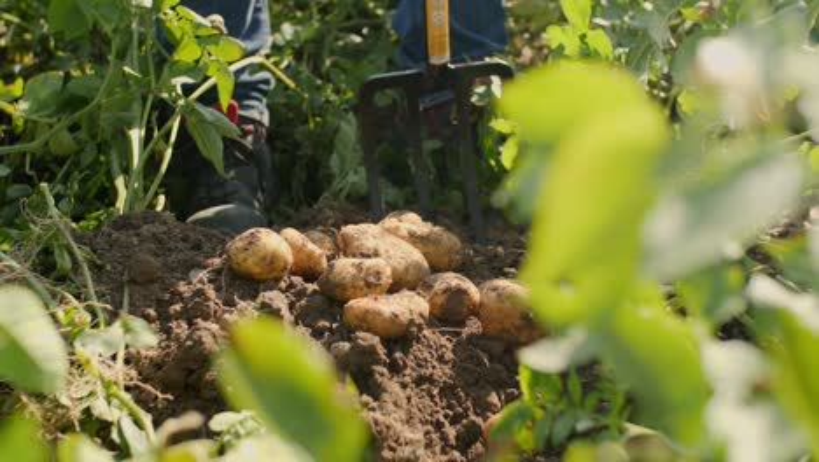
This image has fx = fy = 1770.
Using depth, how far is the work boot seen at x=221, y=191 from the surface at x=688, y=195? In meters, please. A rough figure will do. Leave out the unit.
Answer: 1.4
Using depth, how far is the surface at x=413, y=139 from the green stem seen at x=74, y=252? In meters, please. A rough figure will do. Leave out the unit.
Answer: 0.6
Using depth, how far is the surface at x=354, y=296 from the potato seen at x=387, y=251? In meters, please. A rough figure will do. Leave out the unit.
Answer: 0.1
